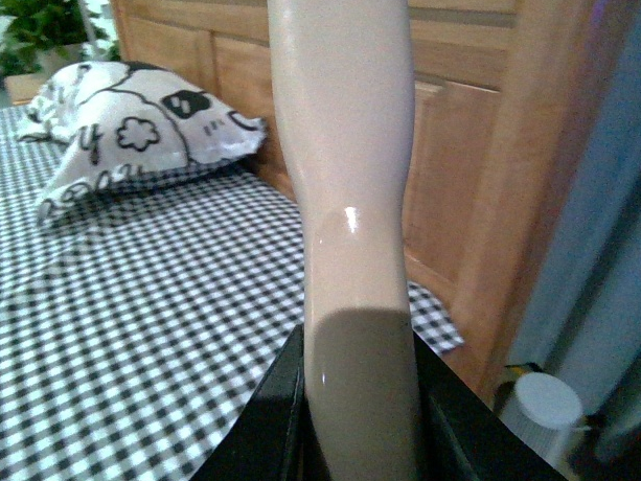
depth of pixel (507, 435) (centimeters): 6.5
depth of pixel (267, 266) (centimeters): 58.0
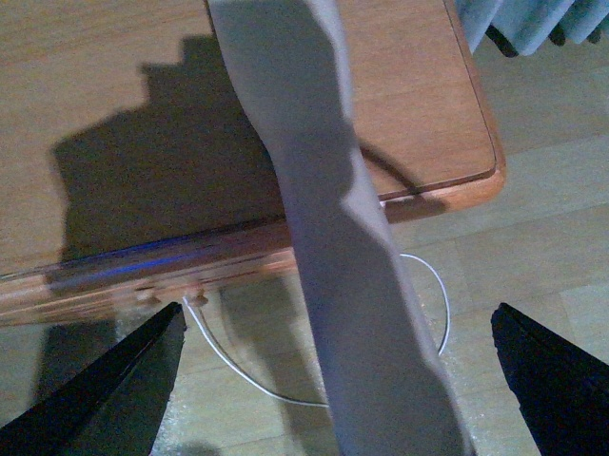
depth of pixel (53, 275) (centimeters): 15.0
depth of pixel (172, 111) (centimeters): 16.2
